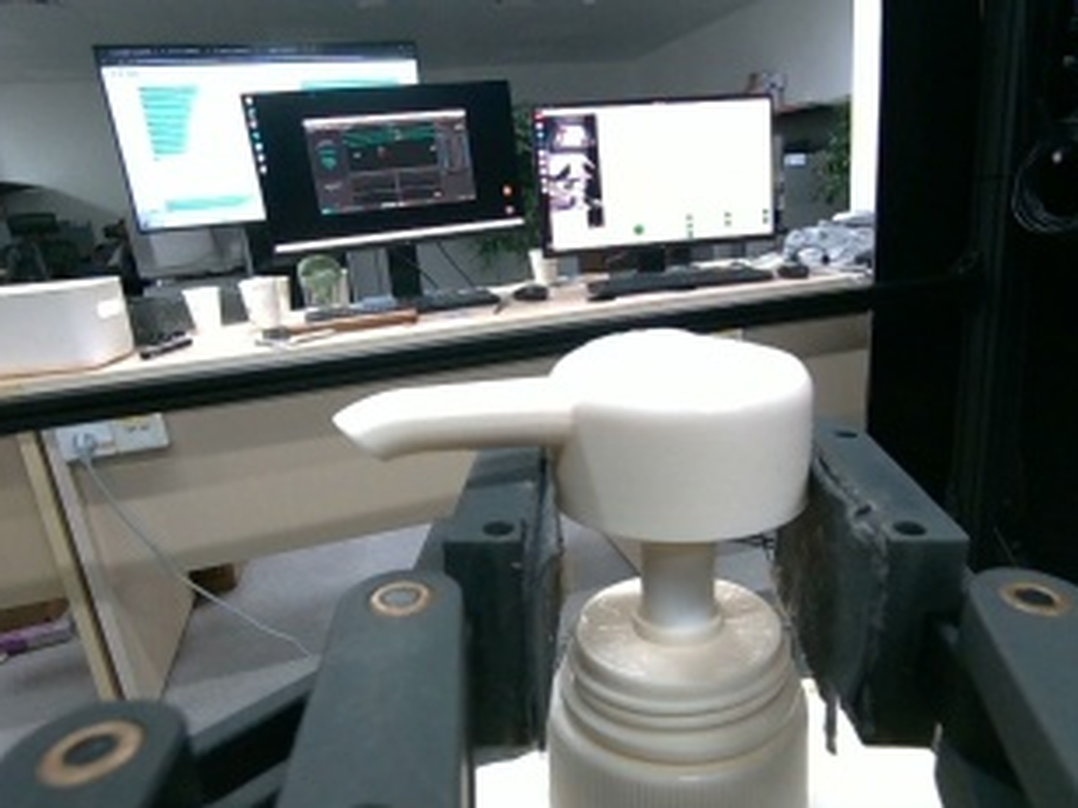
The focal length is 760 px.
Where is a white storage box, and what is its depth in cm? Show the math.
Location: (40, 327)
Edges: (25, 284), (33, 371)
Span in pixels = √((33 - 25)² + (371 - 284)²) = 87 px
Actual span ≈ 15.0 cm
Distance = focal length × actual span / span in pixels = 760 × 15.0 / 87 = 131.0 cm
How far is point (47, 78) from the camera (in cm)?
456.0
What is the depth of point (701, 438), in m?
0.078
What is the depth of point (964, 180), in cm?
132.7
